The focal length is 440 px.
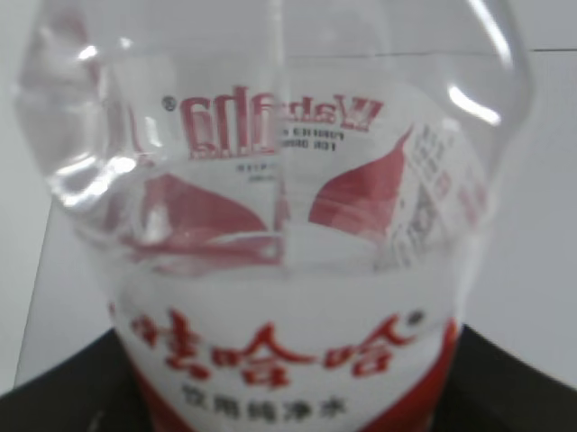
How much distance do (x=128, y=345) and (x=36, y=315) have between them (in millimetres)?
310

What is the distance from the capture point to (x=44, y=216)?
0.38m

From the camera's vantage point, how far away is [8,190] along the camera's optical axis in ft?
1.16

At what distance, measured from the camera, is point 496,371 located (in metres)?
0.07

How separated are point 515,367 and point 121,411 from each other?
2.39 inches

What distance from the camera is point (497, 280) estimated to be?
0.993ft

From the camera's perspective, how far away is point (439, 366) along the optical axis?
0.07m

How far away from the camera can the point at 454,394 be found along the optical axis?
0.213 feet

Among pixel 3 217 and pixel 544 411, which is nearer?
pixel 544 411

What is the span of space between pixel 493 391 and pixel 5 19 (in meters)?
0.43

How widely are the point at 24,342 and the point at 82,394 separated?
0.32 meters

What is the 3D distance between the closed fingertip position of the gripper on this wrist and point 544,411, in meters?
0.07

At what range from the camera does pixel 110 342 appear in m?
0.08

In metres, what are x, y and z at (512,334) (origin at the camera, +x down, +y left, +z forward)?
(0.090, -0.148, 0.299)

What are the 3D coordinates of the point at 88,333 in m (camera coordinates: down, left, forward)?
(0.100, 0.150, 0.333)

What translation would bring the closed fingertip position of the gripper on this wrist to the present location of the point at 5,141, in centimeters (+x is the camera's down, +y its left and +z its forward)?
(-7.2, 22.5, 23.3)

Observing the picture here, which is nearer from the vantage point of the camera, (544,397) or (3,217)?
(544,397)

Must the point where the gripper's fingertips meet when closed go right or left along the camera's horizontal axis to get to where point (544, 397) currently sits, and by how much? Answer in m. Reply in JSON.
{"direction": "right", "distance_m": 0.037}

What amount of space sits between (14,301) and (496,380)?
1.216ft

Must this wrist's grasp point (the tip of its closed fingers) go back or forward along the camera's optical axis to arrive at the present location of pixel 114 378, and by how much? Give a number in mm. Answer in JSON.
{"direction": "back", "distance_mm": 52}

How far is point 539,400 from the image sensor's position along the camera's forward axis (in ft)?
0.20

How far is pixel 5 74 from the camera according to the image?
35.8cm

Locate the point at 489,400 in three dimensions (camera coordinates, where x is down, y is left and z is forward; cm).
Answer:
(2.8, -2.7, 6.2)

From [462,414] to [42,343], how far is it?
34.7 cm
